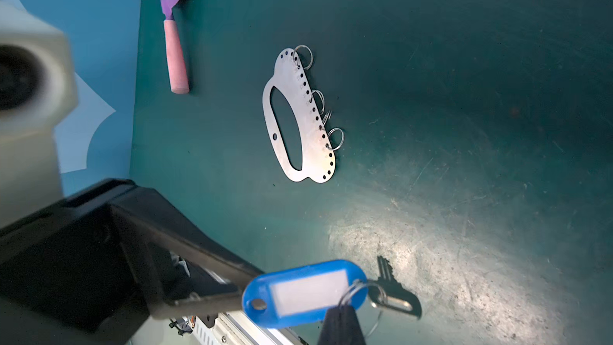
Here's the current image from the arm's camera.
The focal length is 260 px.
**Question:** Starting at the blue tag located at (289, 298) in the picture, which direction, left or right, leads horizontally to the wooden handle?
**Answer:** left

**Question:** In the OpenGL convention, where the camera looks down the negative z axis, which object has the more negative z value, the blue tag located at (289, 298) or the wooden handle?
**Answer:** the wooden handle

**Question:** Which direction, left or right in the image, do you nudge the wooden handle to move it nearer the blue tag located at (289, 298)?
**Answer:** right

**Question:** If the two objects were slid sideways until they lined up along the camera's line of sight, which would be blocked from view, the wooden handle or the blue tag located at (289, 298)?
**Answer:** the wooden handle

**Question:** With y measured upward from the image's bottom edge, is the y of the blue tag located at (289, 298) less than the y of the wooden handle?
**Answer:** yes

